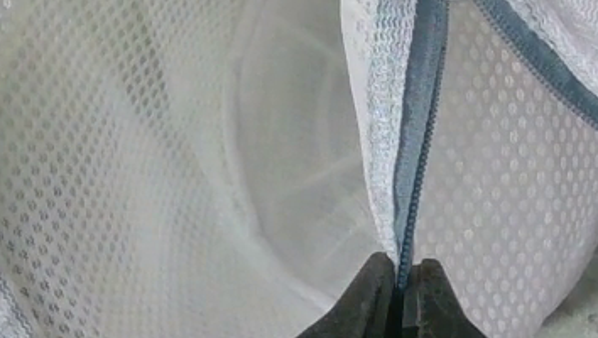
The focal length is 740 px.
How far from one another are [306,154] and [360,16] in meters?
0.11

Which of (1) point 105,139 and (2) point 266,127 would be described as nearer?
(1) point 105,139

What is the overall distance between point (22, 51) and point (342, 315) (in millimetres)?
130

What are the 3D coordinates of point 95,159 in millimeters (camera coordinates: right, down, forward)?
(-54, -2, 214)

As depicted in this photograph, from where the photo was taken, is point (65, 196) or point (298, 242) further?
point (298, 242)

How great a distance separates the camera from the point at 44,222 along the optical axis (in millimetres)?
202

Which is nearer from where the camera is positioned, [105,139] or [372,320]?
[372,320]

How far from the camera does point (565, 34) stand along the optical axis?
0.418ft

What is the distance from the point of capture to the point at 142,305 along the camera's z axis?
214mm

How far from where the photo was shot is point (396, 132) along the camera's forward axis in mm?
139

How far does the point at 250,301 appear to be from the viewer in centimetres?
23.5

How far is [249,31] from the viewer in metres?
0.24

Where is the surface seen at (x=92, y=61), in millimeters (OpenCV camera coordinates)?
(-55, -29, 214)

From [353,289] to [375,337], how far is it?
0.078 ft

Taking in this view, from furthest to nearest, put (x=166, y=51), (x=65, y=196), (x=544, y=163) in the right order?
(x=166, y=51) > (x=65, y=196) > (x=544, y=163)

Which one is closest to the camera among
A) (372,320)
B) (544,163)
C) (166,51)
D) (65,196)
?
(372,320)

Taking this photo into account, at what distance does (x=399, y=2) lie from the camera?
0.14m

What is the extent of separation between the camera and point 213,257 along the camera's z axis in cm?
23.4

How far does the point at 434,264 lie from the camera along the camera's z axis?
13.8cm

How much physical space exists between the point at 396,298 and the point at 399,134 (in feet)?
0.11

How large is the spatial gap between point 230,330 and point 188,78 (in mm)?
78

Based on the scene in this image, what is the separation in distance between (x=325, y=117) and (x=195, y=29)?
52 mm

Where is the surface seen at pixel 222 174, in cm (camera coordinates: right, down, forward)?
(-2.3, 0.2, 24.1)
